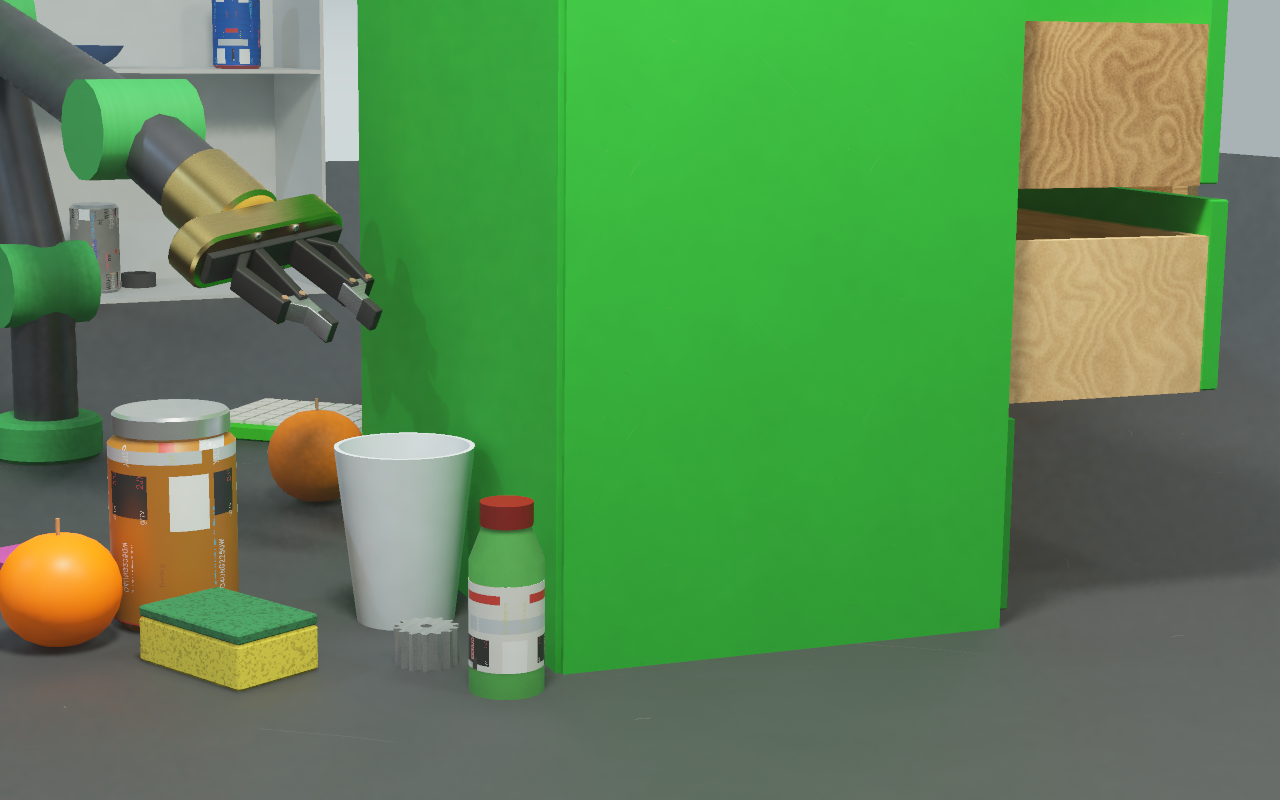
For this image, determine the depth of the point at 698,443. 1.20 m from the camera.
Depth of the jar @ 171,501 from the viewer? I'd estimate 1.24 m.
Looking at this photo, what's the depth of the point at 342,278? 1.39 m or so.
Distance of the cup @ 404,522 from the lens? Maybe 1.26 m.
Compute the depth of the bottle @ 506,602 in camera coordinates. The bottle @ 506,602 sits about 1.14 m away.
